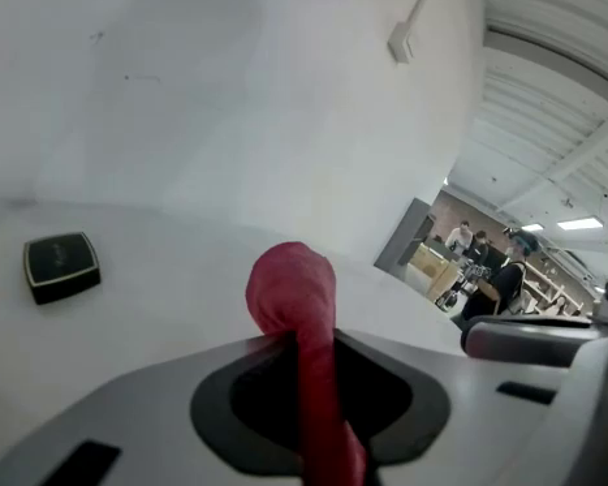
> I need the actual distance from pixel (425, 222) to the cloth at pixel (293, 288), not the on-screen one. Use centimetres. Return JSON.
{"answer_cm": 148.0}
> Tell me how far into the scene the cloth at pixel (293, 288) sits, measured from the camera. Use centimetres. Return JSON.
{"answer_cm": 10.0}
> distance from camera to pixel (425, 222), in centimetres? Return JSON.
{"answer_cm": 127.6}
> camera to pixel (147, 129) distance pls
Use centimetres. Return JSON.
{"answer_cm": 19.0}
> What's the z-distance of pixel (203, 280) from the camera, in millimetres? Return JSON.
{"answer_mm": 205}
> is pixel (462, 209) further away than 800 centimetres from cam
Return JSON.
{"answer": false}
